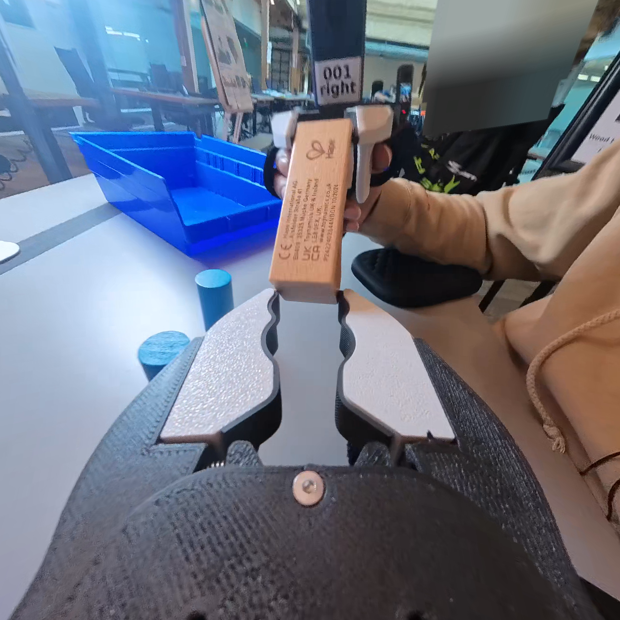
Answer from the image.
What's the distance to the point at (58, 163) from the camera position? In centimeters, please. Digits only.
55.9
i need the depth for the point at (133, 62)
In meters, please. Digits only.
3.855
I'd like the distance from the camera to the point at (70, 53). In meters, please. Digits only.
2.646
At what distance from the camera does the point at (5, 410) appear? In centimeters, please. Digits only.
18.0
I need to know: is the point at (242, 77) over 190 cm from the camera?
no
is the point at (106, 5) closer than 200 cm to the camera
no
